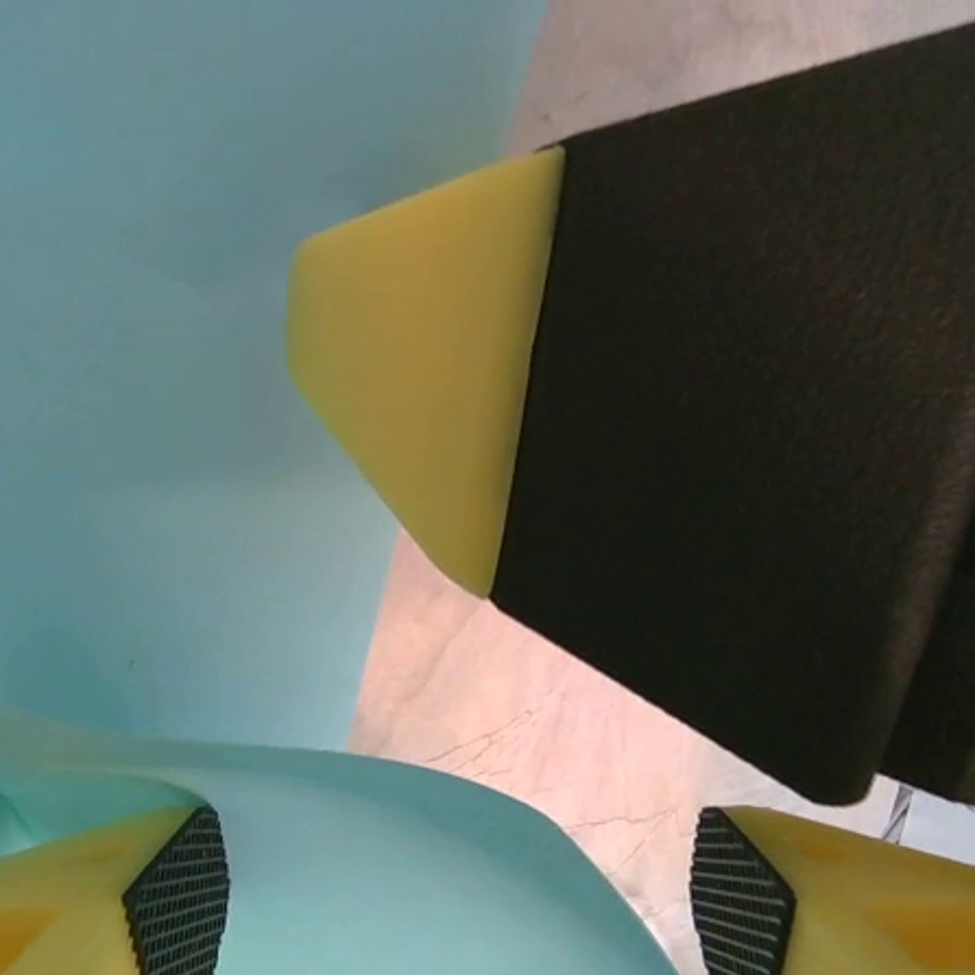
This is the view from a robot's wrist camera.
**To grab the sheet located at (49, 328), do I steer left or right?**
Left.

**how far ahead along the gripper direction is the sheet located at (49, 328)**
1.7 centimeters.

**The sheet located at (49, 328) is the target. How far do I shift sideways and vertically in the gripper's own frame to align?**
Left: 4.1 centimeters and up: 5.3 centimeters.

